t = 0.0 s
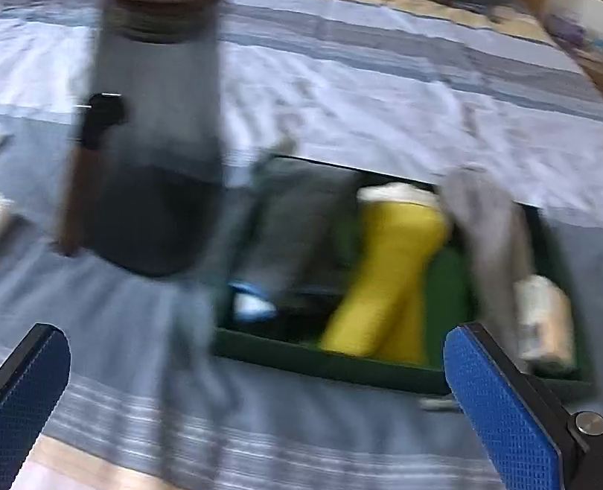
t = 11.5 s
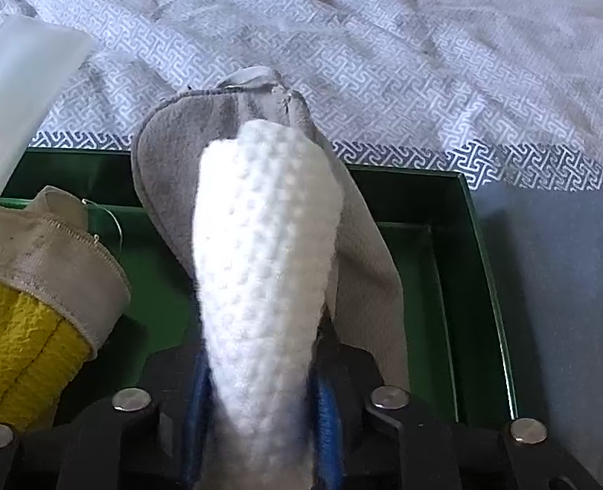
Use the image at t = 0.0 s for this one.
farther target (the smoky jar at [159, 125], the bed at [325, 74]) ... the bed
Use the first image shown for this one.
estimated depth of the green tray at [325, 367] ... 33 cm
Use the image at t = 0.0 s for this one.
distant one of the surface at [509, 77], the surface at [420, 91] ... the surface at [509, 77]
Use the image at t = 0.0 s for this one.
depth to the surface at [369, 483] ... 28 cm
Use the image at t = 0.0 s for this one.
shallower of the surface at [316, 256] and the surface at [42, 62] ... the surface at [316, 256]
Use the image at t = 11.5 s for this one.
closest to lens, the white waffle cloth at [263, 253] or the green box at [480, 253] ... the white waffle cloth
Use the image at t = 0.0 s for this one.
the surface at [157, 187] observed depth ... 32 cm
